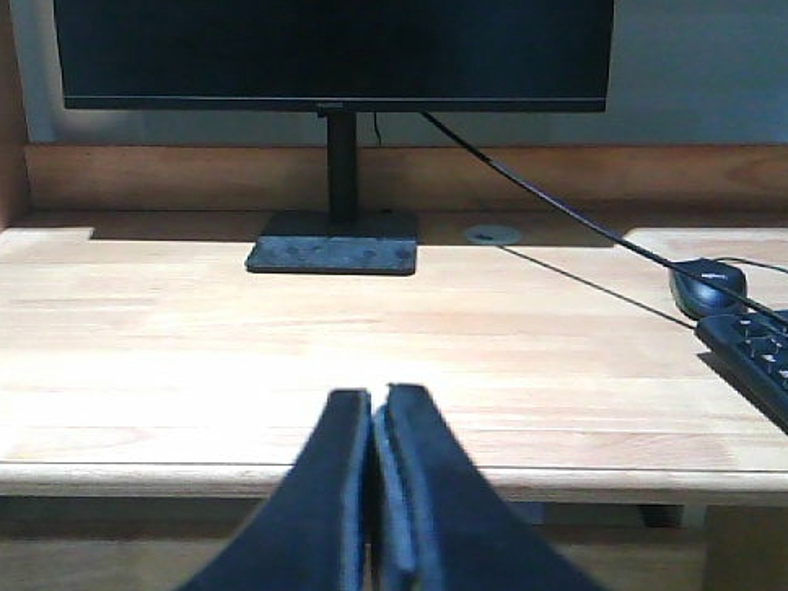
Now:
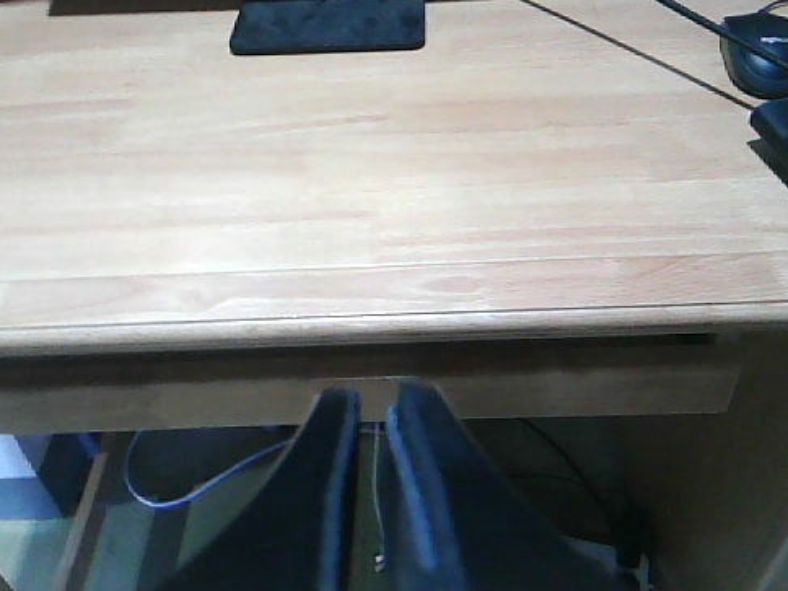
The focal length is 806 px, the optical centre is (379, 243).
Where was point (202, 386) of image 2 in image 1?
[188, 543]
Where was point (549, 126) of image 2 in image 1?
[522, 334]
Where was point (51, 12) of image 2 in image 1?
[92, 236]
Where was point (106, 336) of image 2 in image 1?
[109, 472]
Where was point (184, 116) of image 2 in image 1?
[200, 312]
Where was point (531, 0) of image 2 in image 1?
[507, 248]
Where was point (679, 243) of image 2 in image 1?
[638, 423]
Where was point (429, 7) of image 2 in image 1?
[419, 248]
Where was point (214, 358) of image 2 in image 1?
[203, 513]
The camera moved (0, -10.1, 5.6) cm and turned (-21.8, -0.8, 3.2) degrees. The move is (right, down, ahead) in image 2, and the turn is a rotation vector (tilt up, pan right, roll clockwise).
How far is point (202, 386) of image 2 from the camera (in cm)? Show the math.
Match in image 1: (188, 543)
Lens distortion: small
With the camera's turn undone = (188, 543) rotated by (21.8, 0.8, -3.2) degrees = (219, 232)
Parallax in y = 232 - 386 = -154 px
Pixels from centre = 232 - 243 = -11 px
Depth = (focal length · move down - pixels from centre · move ahead) / parallax = (806 · (-10.1) - (-11) · 5.6) / (-154) = (-8140.6 - (-61.6)) / (-154) = -8079 / (-154) = 52.5 cm
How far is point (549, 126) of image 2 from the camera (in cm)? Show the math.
Match in image 1: (522, 334)
Lens distortion: small
With the camera's turn undone = (522, 334) rotated by (21.8, 0.8, -3.2) degrees = (535, 13)
Parallax in y = 13 - 126 = -113 px
Pixels from centre = 13 - 243 = -230 px
Depth = (focal length · move down - pixels from centre · move ahead) / parallax = (806 · (-10.1) - (-230) · 5.6) / (-113) = (-8140.6 - (-1288)) / (-113) = -6852.6 / (-113) = 60.6 cm
